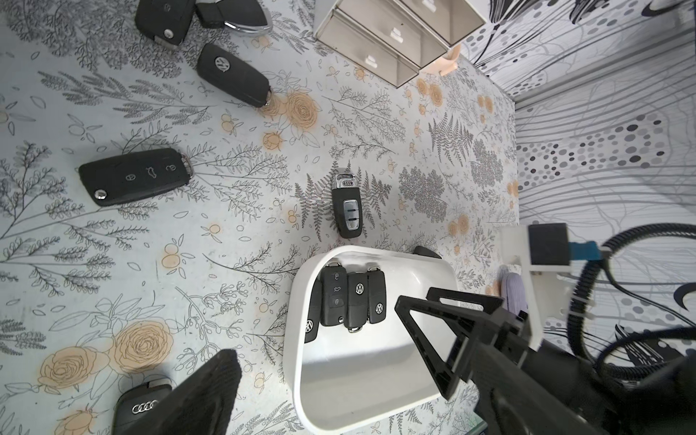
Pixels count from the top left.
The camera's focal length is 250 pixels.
(1) Give the sideways, vertical and forward/back distances from the fingertips to the black car key at <136, 175>. In centimetres, please.
Solution: Left: 17.0 centimetres / up: 3.0 centimetres / forward: 12.4 centimetres
(2) Move the end effector until it points at the white storage box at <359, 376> — how far in each direction, sideways and vertical? In centimetres, please.
Solution: Right: 0.9 centimetres / down: 22.5 centimetres
(3) how much further forward from the jaw tips to the white storage box
In centimetres, please.
Solution: 13.4 centimetres
